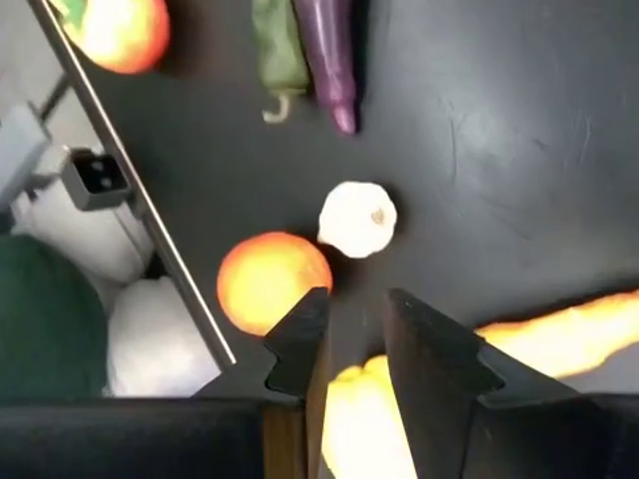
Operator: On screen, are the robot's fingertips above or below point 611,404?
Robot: Above
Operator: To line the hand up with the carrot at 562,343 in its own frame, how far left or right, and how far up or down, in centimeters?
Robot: Right: 10.7cm / down: 6.9cm
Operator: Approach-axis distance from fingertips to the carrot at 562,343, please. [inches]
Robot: 3.4in
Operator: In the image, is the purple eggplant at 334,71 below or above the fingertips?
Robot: Above
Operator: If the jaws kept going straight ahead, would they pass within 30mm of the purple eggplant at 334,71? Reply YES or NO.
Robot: NO
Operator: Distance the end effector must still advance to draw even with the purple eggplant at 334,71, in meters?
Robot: 0.179m
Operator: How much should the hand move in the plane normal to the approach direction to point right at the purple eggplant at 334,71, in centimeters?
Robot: Left: 0.5cm / up: 5.8cm
